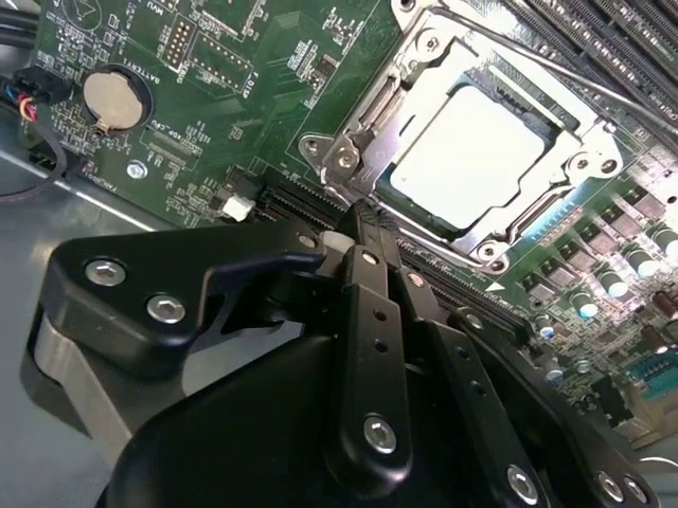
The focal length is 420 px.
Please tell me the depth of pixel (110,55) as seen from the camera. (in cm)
14.0 cm.

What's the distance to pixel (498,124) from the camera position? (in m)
0.138 m or so.

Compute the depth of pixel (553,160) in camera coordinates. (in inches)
The camera is 5.7 in from pixel (553,160).

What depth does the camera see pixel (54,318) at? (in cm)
I'd say 6.7 cm.

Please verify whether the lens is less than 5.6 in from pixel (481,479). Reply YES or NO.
YES

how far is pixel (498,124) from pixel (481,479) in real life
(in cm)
Best guess: 11.2 cm.

